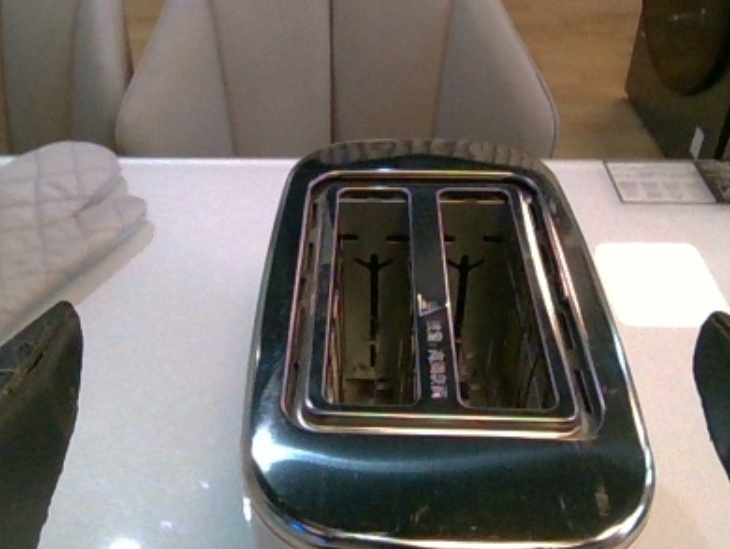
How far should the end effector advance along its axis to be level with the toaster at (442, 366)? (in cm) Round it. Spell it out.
fourteen centimetres

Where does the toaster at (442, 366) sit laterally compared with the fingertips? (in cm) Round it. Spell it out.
right four centimetres

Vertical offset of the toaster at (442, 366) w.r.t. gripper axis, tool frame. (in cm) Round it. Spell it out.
down fifteen centimetres

